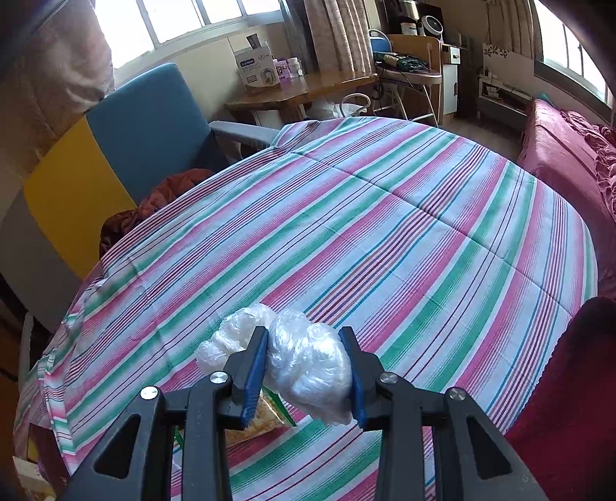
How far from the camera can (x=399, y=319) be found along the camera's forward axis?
0.186 meters

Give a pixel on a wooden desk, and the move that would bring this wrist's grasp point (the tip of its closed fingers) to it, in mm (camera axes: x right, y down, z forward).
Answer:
[300, 92], offset (-8, -647, 522)

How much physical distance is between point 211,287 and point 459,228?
0.959 feet

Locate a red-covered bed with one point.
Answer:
(562, 153)

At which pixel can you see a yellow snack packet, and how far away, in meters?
(266, 420), 0.142 meters

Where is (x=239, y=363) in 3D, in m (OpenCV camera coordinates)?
(-0.025, 0.036, 0.085)

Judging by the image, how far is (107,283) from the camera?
27.9cm

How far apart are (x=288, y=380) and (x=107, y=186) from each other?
34.77 inches

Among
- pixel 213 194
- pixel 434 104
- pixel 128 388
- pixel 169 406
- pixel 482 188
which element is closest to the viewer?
pixel 169 406

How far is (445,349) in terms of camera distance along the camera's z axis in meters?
0.158

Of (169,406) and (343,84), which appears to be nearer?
(169,406)

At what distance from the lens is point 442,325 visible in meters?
0.171

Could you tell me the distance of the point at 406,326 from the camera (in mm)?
181

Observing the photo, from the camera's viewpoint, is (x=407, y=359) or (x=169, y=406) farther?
(x=407, y=359)

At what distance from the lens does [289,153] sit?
0.402m

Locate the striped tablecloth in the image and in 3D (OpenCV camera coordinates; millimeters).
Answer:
(385, 231), at (90, -42, 247)

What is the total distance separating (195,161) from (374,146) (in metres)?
0.656

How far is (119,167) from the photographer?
0.573 metres

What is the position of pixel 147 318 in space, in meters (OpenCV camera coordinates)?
(-0.199, 0.064, 0.251)

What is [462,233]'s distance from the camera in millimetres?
220

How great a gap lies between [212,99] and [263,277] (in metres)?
1.105
